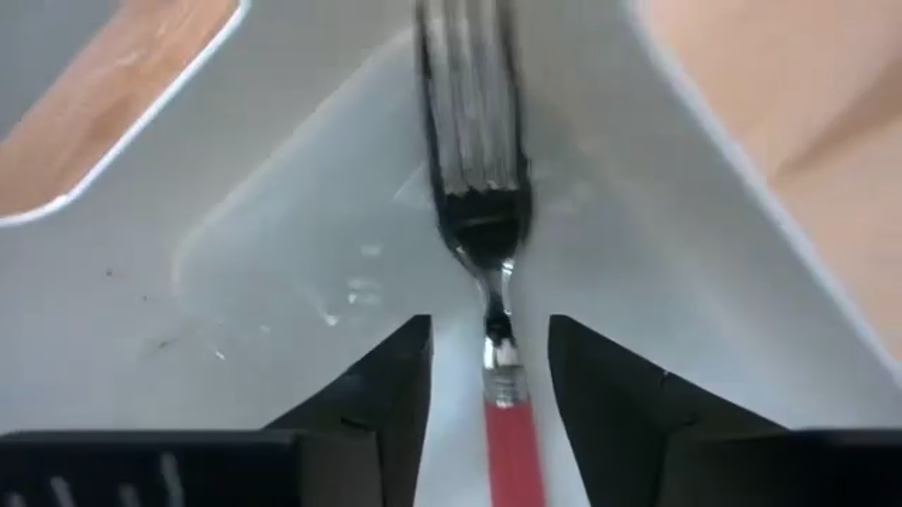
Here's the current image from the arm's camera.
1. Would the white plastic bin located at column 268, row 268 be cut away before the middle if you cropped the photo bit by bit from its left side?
yes
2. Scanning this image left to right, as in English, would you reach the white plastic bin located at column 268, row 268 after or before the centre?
before
